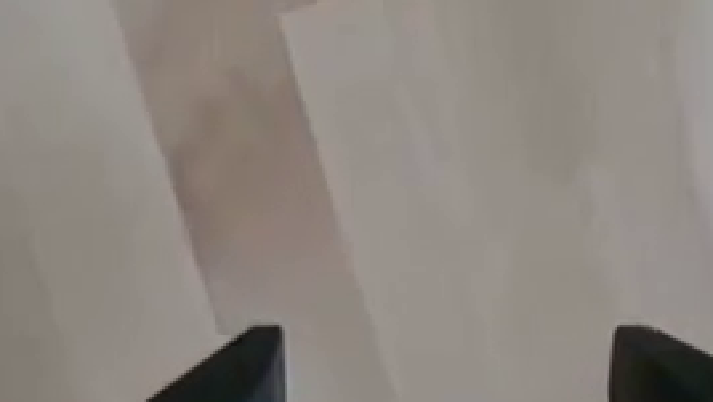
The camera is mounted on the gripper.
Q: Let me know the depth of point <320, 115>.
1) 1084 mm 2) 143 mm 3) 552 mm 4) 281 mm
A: 4) 281 mm
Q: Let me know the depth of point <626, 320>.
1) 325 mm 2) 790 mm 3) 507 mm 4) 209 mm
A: 1) 325 mm
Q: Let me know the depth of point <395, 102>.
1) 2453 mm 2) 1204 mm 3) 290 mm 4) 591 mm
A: 3) 290 mm
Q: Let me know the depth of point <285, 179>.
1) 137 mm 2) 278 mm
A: 2) 278 mm
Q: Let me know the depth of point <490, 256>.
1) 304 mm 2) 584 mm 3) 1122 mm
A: 1) 304 mm
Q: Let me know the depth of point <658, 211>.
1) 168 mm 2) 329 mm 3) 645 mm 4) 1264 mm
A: 2) 329 mm
